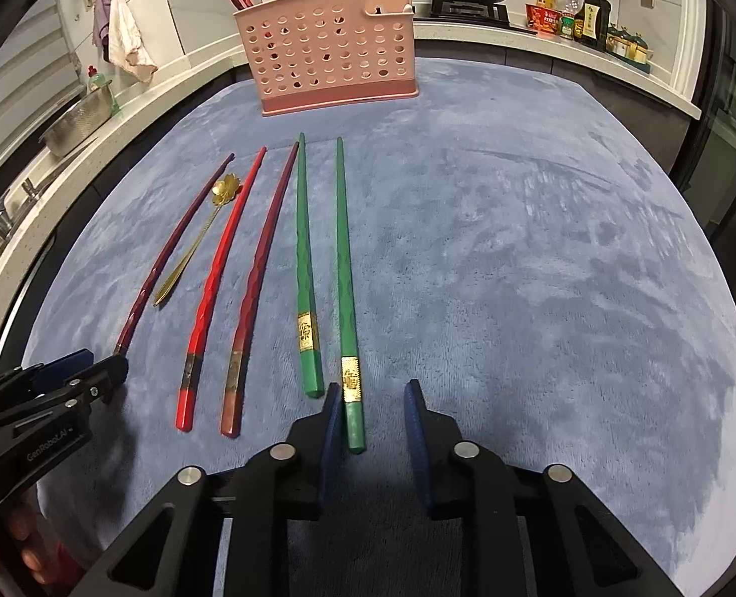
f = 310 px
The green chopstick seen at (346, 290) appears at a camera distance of 154mm.
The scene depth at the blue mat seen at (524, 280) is 146mm.
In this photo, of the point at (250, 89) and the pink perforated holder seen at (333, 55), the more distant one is the point at (250, 89).
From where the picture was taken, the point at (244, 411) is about 127mm away.
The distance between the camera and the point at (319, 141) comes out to 251mm.
